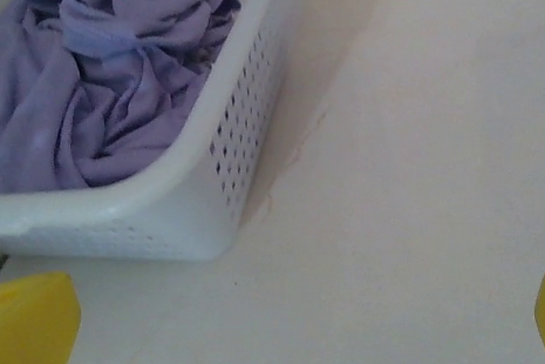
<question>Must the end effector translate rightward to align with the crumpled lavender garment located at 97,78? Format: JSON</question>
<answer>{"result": false}</answer>
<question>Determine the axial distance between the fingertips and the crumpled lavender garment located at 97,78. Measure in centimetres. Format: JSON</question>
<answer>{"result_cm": 21.3}</answer>
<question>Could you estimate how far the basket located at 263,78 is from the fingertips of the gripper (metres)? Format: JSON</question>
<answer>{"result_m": 0.196}</answer>
